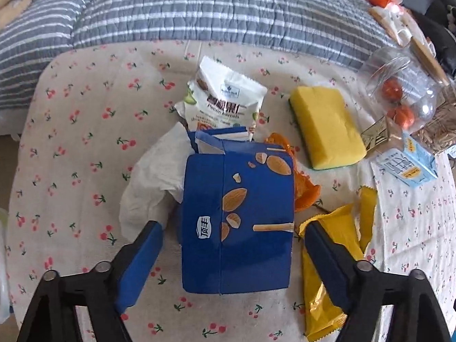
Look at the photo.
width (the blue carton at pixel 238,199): 6 cm
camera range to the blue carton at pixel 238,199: 10 cm
